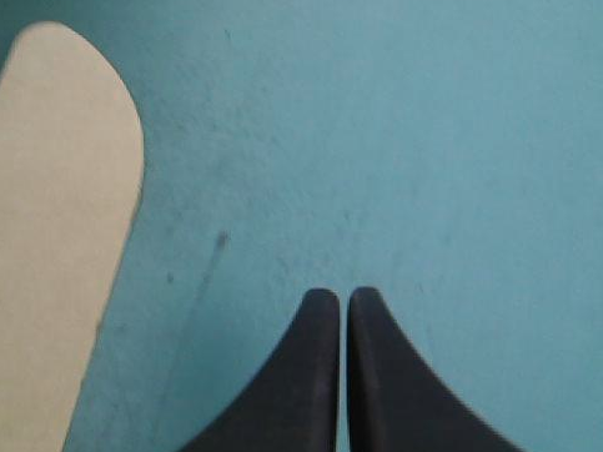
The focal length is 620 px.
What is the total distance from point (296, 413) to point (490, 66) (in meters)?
0.412

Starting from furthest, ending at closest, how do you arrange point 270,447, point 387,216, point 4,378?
point 387,216
point 4,378
point 270,447

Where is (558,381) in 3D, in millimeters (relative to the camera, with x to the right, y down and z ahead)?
(170, 102, 414)

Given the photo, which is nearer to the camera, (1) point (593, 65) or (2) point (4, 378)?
(2) point (4, 378)

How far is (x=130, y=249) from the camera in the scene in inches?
15.10

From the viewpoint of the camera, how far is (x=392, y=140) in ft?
1.381

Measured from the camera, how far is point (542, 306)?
42.0cm

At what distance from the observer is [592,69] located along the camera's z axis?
0.453 metres

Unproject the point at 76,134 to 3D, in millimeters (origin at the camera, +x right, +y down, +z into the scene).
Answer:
(-139, -57, 389)

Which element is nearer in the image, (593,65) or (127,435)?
(127,435)

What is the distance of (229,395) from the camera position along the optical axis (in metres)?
0.381

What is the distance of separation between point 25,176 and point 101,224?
5.3 centimetres

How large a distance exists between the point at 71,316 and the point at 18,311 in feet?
0.095

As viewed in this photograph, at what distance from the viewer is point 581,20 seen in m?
0.458

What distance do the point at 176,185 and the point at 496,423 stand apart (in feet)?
0.831

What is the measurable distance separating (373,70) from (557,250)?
0.180m

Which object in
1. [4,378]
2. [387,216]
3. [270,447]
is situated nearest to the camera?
[270,447]

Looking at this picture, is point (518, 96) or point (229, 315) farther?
point (518, 96)

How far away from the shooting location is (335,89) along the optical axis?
0.420m

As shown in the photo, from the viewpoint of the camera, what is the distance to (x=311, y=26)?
424mm

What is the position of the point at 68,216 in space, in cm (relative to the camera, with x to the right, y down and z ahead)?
(-14.0, -0.6, 38.1)

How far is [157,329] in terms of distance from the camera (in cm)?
38.0

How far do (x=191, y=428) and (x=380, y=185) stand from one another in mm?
189
